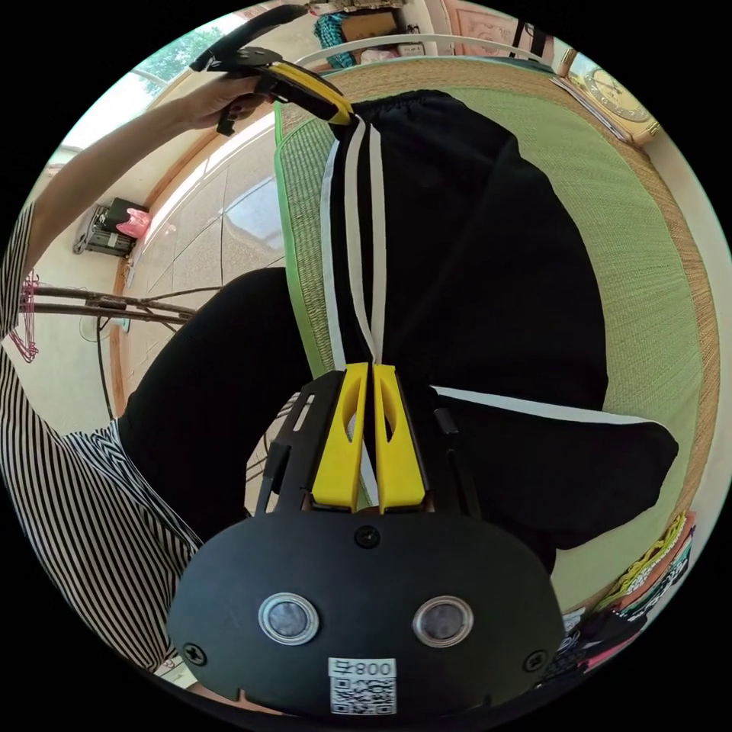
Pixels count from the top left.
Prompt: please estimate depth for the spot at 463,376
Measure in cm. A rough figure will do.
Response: about 16 cm

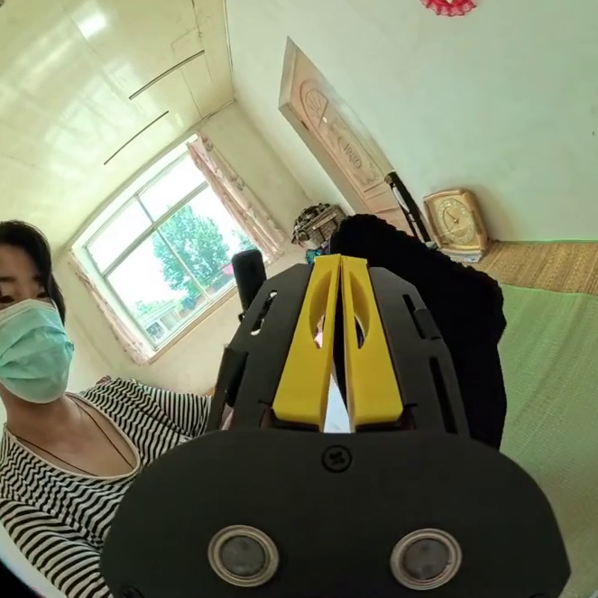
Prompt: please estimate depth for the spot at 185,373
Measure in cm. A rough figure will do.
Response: about 385 cm

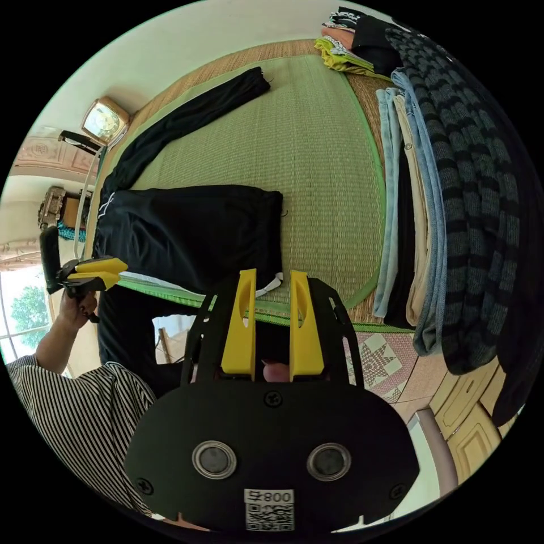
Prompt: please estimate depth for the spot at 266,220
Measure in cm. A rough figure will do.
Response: about 21 cm

